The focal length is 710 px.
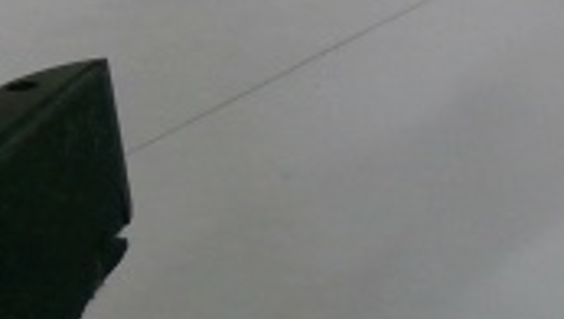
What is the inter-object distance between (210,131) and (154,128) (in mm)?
13

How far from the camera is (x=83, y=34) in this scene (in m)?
0.189

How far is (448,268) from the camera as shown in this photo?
0.165 metres

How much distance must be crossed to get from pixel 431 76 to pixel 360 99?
0.020 meters

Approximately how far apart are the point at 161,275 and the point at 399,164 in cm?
6.1

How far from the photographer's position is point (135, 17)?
191 millimetres

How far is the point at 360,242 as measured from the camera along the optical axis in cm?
16.7

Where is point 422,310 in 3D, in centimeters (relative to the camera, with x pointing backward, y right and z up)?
(-16.1, 3.3, -3.5)

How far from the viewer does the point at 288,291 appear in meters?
0.164

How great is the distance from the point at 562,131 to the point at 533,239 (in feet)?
0.102

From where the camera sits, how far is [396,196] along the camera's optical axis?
0.562 ft

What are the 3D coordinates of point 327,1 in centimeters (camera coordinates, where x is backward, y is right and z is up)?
(-19.2, 1.3, 4.3)

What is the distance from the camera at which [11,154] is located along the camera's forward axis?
7.5cm

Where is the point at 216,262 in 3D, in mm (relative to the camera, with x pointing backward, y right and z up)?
(-167, -14, -23)

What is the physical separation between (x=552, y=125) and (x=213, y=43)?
3.56 inches

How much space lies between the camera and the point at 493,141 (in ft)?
0.576

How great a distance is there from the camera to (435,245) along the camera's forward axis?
0.167 meters

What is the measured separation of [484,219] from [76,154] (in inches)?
4.37
